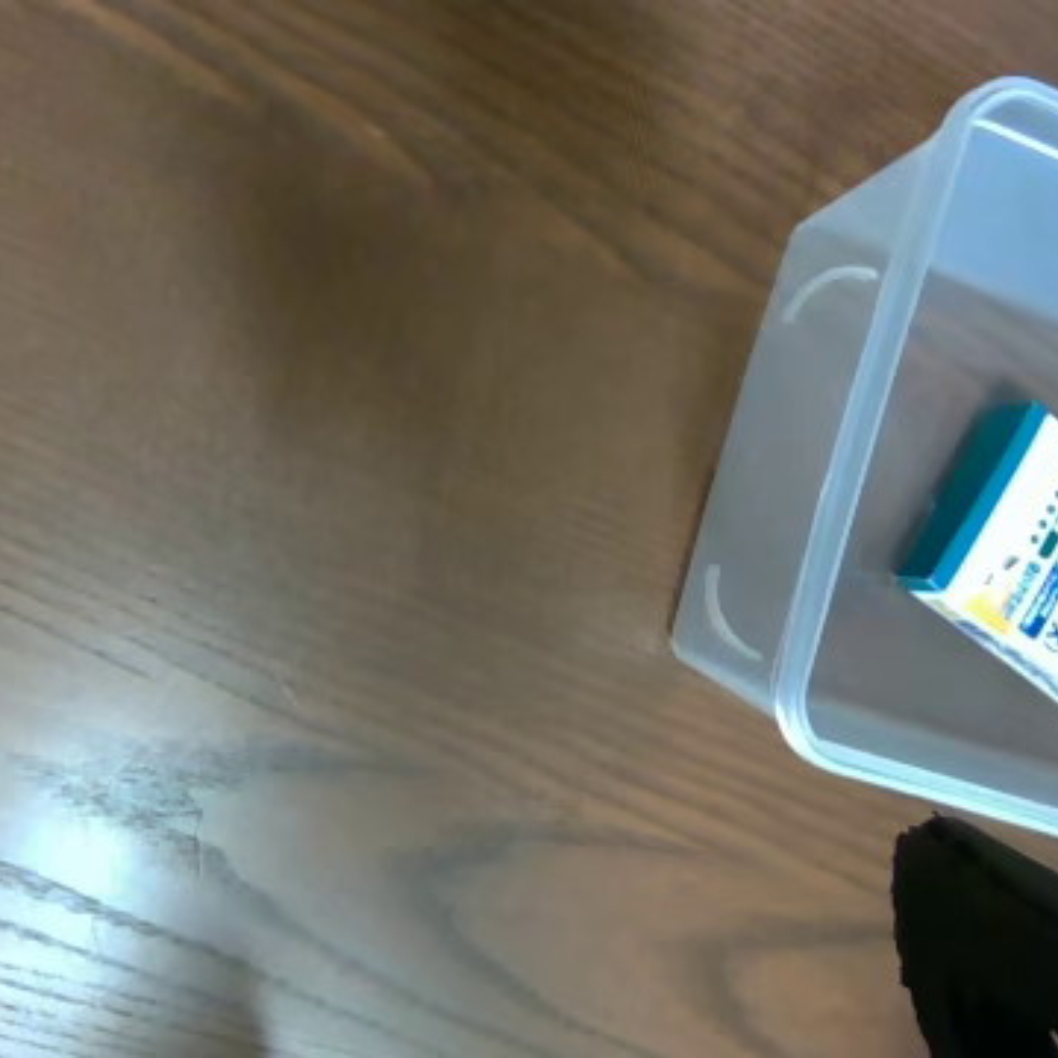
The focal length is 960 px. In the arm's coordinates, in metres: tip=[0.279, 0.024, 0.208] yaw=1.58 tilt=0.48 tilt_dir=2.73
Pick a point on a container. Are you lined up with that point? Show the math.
Container: at (1056, 265)
Spot straight below the gripper: (304, 621)
Error right in the picture ≈ 0.255 m
Error up in the picture ≈ 0.123 m
Picture right, in the arm's axes = (cos(yaw), sin(yaw)) = (cos(1.58), sin(1.58)) = (-0.009, 1.000)
Picture up, in the arm's axes = (-sin(yaw), cos(yaw)) = (-1.000, -0.009)
Move = error right × picture right + error up × picture up = 0.255 × (-0.009, 1.000) + 0.123 × (-1.000, -0.009) = (-0.125, 0.254) m
Goal = tip + move = (0.279, 0.024) + (-0.125, 0.254) = (0.154, 0.278) m
Distance to move = √((-0.125)² + 0.254²) = 0.283 m
Lined up (within 0.02 m)? 0.283 ≥ 0.02, so no
